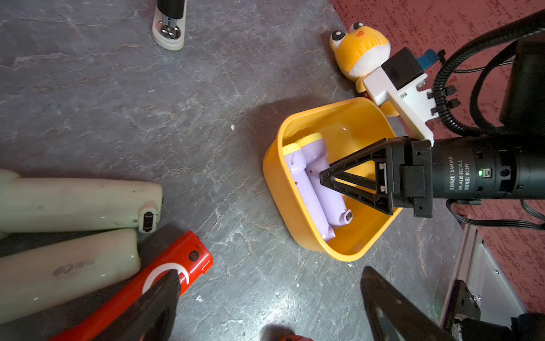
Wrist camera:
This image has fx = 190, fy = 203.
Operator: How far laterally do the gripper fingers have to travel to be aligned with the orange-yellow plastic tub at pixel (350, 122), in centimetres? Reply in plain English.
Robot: 14.7 cm to the right to line up with the orange-yellow plastic tub.
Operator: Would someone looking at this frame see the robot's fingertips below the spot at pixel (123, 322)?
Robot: No.
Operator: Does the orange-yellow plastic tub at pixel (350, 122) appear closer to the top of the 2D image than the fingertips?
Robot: Yes.
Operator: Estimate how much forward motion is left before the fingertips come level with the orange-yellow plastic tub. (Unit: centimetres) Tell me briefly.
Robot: Close to 28.5 cm.
